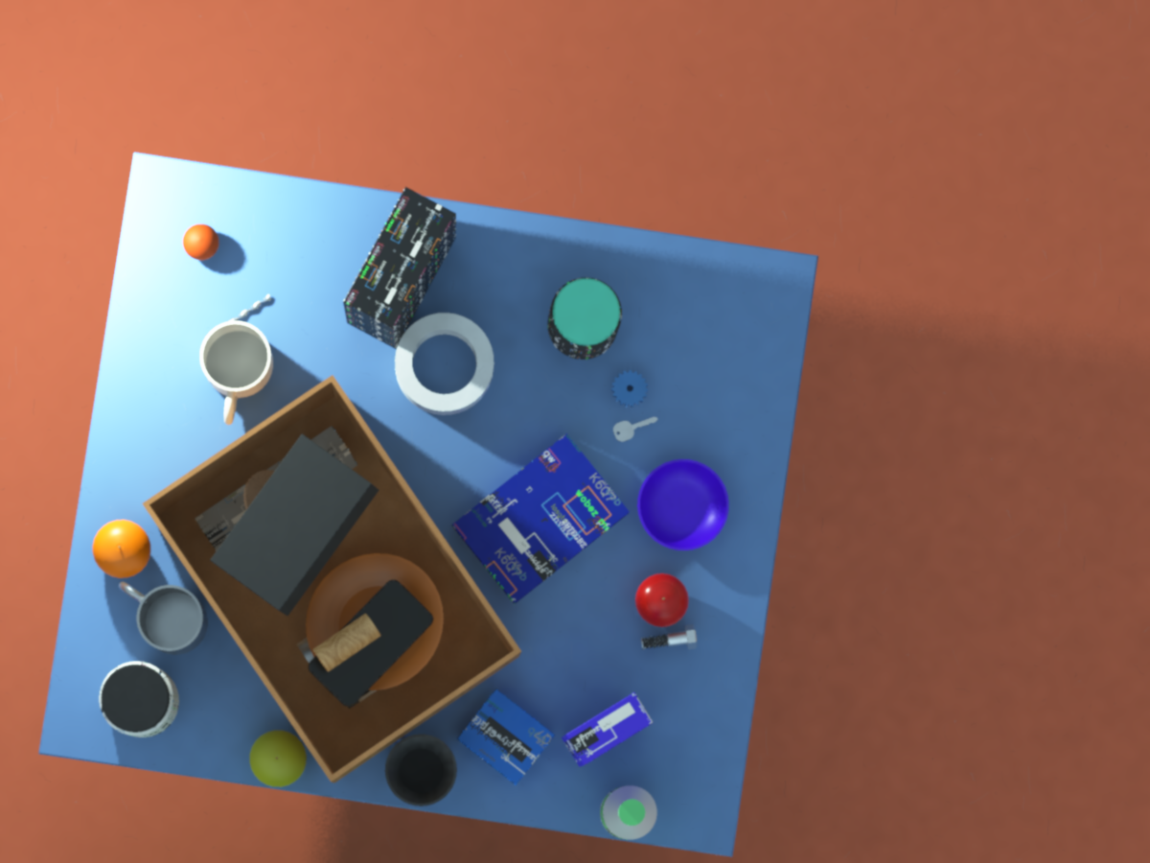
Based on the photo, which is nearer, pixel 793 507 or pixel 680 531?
pixel 680 531

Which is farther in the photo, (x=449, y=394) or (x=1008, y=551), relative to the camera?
(x=1008, y=551)

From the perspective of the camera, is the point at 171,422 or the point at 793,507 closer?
the point at 171,422

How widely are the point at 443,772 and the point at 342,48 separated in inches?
46.70

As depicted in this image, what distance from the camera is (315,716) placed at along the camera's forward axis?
4.961 metres

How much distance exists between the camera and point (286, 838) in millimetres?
5605

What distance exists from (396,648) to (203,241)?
0.531 meters

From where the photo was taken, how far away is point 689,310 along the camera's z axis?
5.022 metres

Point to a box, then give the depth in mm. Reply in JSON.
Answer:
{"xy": [607, 730], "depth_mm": 4781}

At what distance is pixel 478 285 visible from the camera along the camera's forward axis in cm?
501.6

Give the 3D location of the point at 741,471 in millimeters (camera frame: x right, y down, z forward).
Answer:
(196, 47, 5006)

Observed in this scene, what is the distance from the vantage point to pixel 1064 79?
18.802 ft

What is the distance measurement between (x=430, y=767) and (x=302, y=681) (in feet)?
0.592

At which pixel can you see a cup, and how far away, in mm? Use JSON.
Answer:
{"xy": [421, 770], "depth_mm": 4959}

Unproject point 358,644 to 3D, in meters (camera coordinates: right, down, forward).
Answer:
(-0.246, 0.242, 4.839)

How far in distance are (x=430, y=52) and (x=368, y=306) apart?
3.216 ft

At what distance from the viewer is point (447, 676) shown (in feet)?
16.307

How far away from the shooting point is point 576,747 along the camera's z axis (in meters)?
4.778

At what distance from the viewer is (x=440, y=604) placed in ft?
16.053
